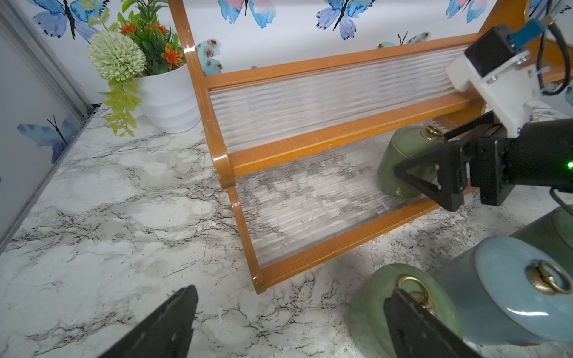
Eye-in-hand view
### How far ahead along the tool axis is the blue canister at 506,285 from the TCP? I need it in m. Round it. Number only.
0.05

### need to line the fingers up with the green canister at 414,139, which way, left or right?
right

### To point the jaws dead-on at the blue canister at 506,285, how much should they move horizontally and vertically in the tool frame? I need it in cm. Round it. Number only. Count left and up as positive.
(-18, -6)

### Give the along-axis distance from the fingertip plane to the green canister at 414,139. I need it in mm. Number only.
189

